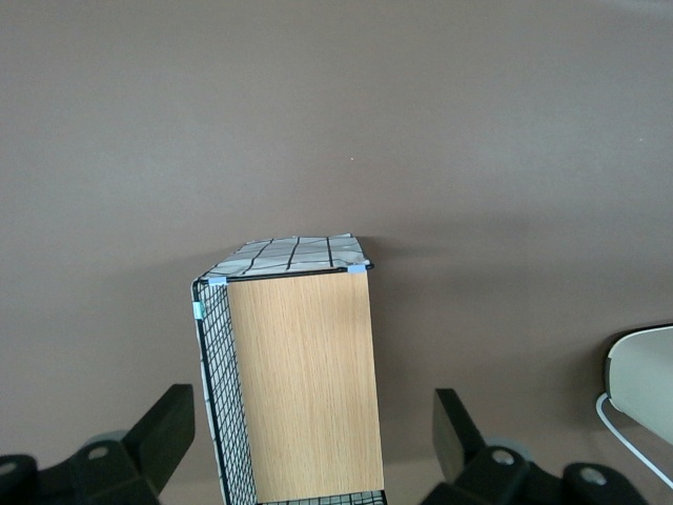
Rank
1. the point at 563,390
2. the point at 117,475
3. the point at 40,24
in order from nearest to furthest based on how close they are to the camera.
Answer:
the point at 117,475 < the point at 40,24 < the point at 563,390

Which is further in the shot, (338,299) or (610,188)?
(610,188)

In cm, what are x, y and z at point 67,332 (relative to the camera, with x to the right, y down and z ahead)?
(-38.0, 10.5, 56.7)

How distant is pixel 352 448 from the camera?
0.411 m

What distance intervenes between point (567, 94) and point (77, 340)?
2.475 feet

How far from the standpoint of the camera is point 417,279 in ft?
1.881

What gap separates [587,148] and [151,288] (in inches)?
24.82

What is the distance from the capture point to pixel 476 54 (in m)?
0.531

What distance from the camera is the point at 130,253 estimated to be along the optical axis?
1.823 ft

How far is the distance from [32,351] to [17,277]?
4.20 inches

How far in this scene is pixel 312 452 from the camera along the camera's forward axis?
0.409 metres

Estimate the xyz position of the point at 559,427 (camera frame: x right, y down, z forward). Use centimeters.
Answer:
(33.4, 25.7, 61.3)

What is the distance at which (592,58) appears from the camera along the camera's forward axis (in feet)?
1.768

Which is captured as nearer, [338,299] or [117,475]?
[117,475]

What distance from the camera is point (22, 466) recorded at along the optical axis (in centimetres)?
9.5

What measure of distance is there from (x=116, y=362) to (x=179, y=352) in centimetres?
9.1

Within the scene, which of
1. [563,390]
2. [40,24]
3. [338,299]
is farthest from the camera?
[563,390]

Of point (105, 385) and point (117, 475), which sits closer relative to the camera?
point (117, 475)

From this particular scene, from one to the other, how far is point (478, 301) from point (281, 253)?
0.295m

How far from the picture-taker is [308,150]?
1.784 feet

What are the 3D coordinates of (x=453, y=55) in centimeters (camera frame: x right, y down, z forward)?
(14.9, -26.5, 53.0)

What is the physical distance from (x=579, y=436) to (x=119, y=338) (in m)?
0.695

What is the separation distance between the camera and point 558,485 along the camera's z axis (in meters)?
0.095
